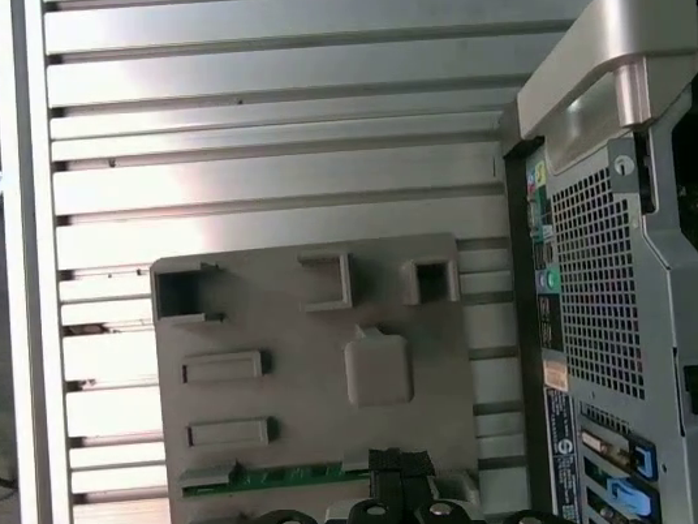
Depth of the ram located at (288, 477) from the viewer? [meters] It's about 0.34 m away.
I want to know how far pixel (488, 7) is from the ram located at (288, 477). [meters] About 0.37 m.
Estimate how far pixel (327, 205) lies from pixel (547, 89) in the physical scene. [meters] About 0.17 m apart.
Compare the depth of pixel (547, 89) and pixel (314, 97); which is closer to the camera? Pixel (547, 89) sits closer.
Camera distance of pixel (138, 293)? [meters] Estimated at 0.38 m.
